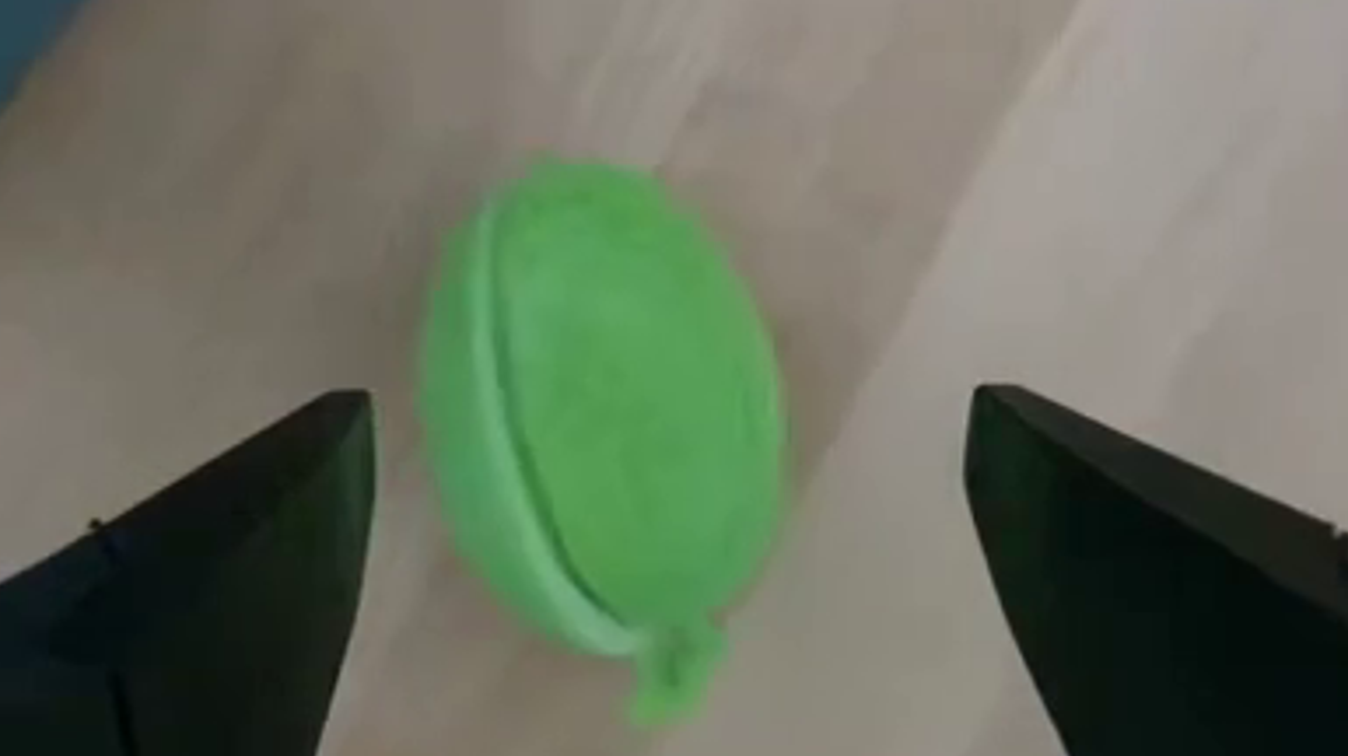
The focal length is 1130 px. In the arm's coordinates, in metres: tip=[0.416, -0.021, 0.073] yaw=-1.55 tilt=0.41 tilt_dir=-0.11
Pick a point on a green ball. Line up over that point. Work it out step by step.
Green ball: pixel (603, 411)
Spot straight below the gripper: (629, 399)
Offset right in the image ≈ -0.003 m
Offset up in the image ≈ -0.001 m
Image right, in the arm's axes = (cos(yaw), sin(yaw)) = (cos(-1.55), sin(-1.55)) = (0.021, -1.000)
Image up, in the arm's axes = (-sin(yaw), cos(yaw)) = (1.000, 0.021)
Move = offset right × image right + offset up × image up = -0.003 × (0.021, -1.000) + (-0.001) × (1.000, 0.021) = (-0.001, 0.003) m
Target = tip + move = (0.416, -0.021) + (-0.001, 0.003) = (0.415, -0.018) m
Length of the move = √((-0.001)² + 0.003²) = 0.003 m
Lined up before moving (within 0.02 m)? 0.003 < 0.02, so yes
